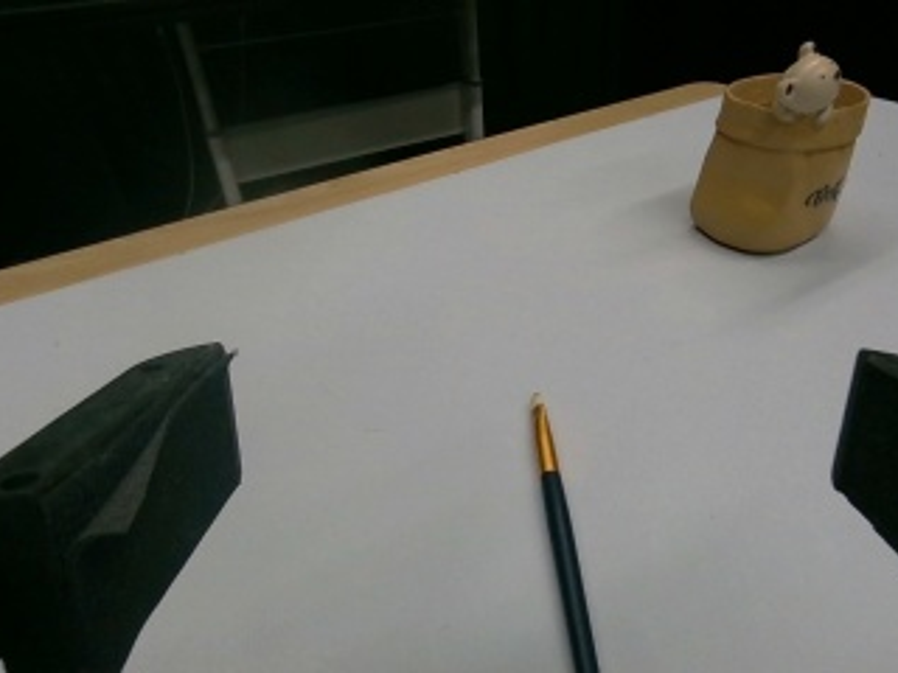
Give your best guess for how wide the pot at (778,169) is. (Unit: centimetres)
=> ~7.3 cm
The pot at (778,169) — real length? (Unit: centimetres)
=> ~10.3 cm
